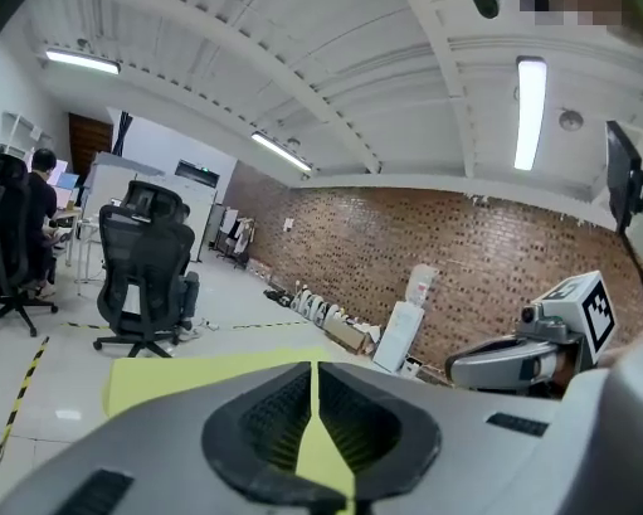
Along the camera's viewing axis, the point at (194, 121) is 257cm out.
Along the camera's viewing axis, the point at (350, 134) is 252cm out.
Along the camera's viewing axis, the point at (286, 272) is 409cm out.
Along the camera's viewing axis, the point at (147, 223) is 70cm out.
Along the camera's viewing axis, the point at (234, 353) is 147cm out.
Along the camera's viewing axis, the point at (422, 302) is 209cm out.
